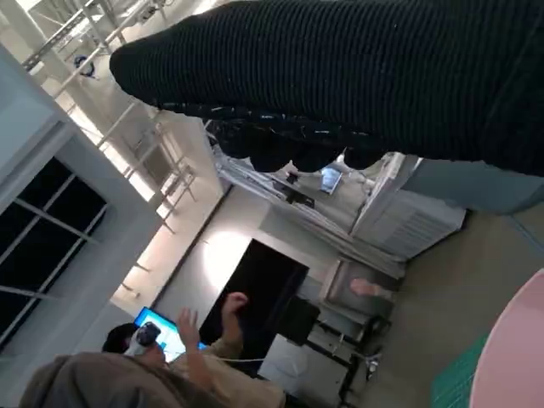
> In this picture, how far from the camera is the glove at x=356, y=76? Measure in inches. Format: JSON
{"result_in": 2.4}
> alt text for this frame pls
Tilted view of a lab-like room with a black ribbed glove-like gripper across the top and a person near a lit screen below.
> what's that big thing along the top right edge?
It's a black ribbed, knitted-looking glove or finger covering reaching in from the right.
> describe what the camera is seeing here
A tilted indoor scene with black ribbed fabric up close, a person with raised hands by a bright screen, a dark monitor, pipes along the ceiling and a pink rounded object at the lower right.
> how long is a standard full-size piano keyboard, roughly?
About 1.2 m
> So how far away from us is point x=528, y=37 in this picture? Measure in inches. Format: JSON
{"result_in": 2.0}
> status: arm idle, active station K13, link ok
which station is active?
K13
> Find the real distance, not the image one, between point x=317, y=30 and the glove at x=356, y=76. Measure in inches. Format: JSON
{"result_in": 0.5}
